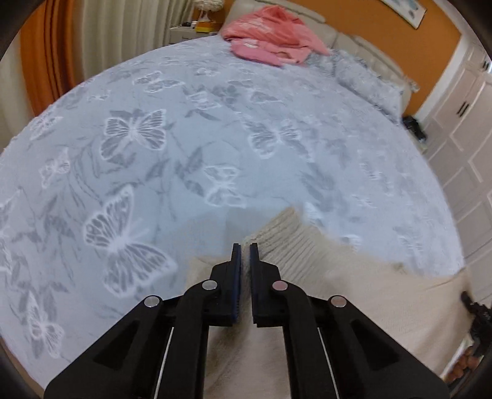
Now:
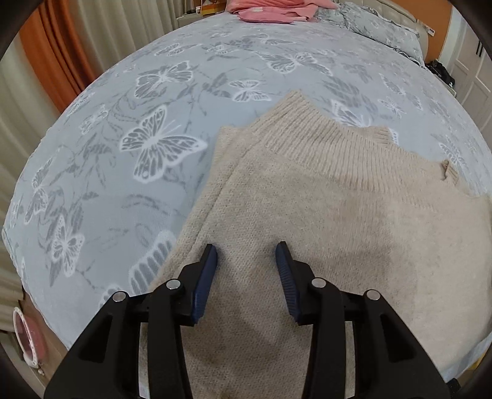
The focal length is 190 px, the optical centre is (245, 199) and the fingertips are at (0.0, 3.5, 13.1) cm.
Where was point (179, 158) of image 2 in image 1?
[150, 278]
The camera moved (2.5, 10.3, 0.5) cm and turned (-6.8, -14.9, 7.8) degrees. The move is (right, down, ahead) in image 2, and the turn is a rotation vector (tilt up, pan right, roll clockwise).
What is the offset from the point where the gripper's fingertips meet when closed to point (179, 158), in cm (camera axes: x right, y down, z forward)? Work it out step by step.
In image 1: (150, 278)
Lens distortion: too large to triangulate
Depth by eye ~ 17.2 cm
Right of the camera ~ -6.3 cm
Down from the camera ~ -4.0 cm
From the fingertips = (right, down, depth) - fingertips = (-6.3, -4.0, 17.2) - (0.0, 3.5, 13.1) = (-6.3, -7.5, 4.1) cm
Between the fingers? no
